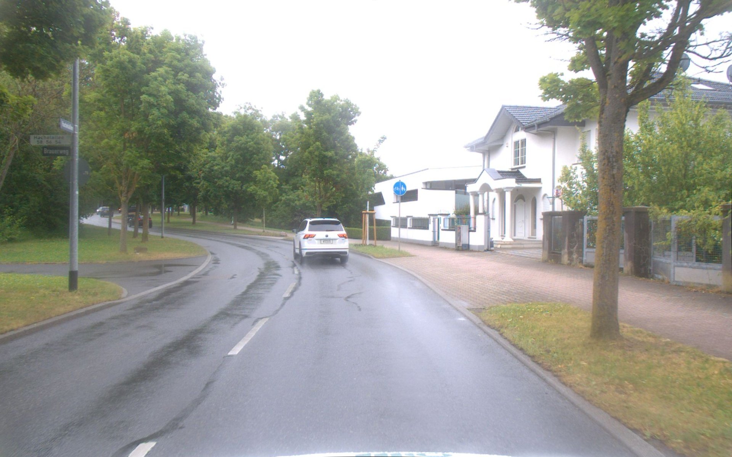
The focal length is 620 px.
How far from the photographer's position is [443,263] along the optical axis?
20233 mm

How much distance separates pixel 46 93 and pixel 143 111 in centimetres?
765

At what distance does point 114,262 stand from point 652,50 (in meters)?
21.2

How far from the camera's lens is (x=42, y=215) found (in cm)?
3653

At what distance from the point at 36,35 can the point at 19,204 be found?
2504 cm

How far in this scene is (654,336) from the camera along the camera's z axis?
7.48 meters

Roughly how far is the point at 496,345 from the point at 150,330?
15.9ft

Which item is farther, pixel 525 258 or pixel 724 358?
pixel 525 258

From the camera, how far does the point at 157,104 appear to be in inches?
916

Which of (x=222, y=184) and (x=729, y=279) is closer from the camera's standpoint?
(x=729, y=279)

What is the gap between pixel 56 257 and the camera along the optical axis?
23.3 meters

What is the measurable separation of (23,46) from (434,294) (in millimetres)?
8562

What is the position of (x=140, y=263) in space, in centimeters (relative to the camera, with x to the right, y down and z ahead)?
(-837, 134, 2225)

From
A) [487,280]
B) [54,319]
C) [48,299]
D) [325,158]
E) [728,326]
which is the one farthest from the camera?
[325,158]

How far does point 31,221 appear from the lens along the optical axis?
35733 millimetres

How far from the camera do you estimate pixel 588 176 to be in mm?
19492

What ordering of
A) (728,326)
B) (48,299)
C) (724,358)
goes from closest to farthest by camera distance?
(724,358), (728,326), (48,299)

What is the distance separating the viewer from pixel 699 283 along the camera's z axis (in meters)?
12.5

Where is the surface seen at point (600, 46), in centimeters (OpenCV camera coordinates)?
(265, -197, 715)

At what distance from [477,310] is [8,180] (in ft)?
94.4

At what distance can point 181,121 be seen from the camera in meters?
24.0

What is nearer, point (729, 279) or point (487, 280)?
point (729, 279)

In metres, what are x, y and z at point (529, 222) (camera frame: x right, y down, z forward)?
(8.83, -0.11, 34.53)
